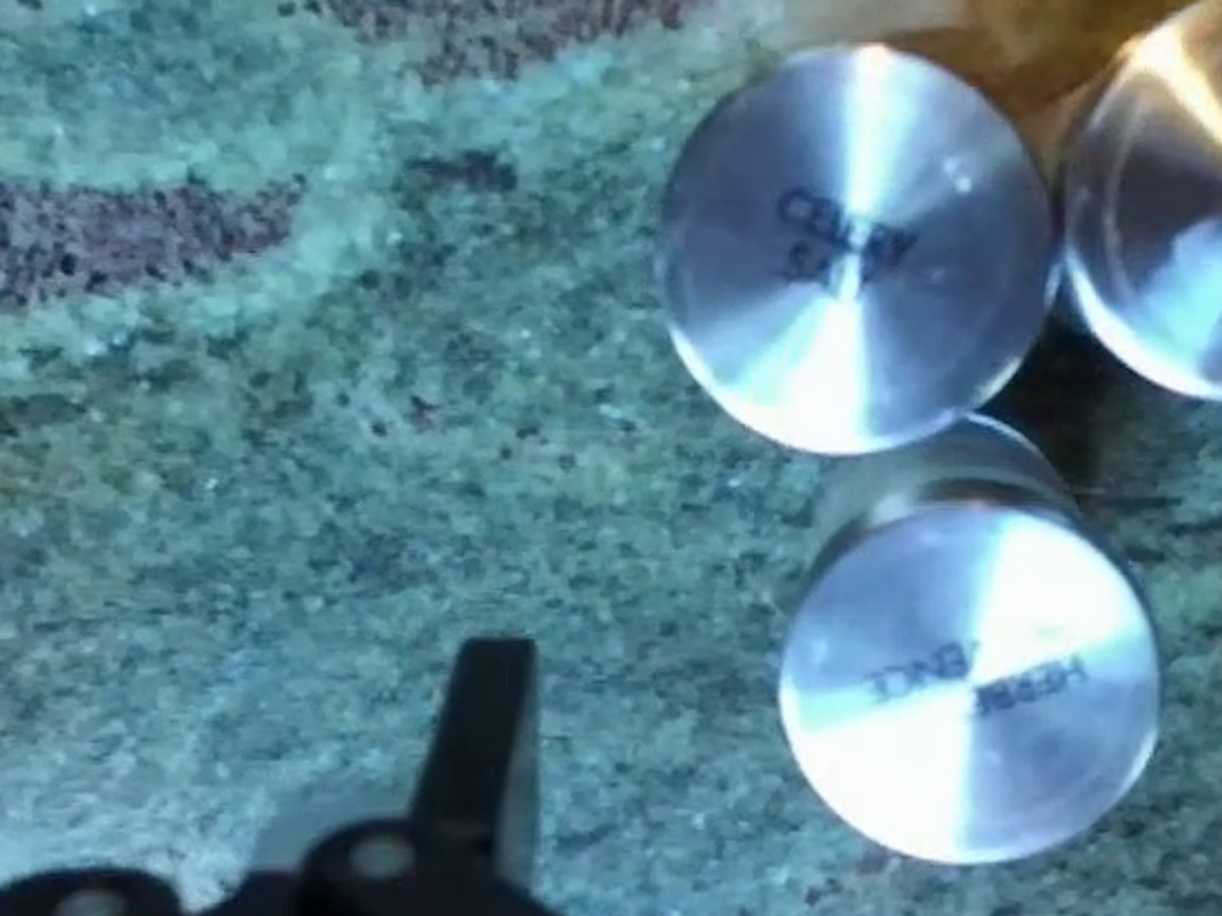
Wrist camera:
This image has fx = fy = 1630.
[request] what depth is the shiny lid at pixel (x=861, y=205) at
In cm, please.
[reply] The shiny lid at pixel (x=861, y=205) sits about 18.2 centimeters away.
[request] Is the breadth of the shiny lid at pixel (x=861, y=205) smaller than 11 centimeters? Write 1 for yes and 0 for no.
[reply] 1
